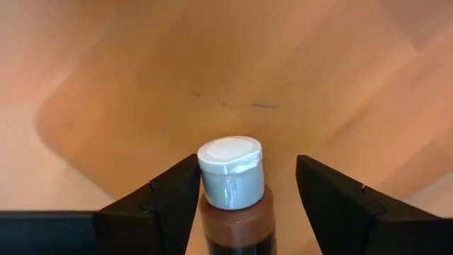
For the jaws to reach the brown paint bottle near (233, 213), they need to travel 0.3 inches left, 0.4 inches down and 0.8 inches back.
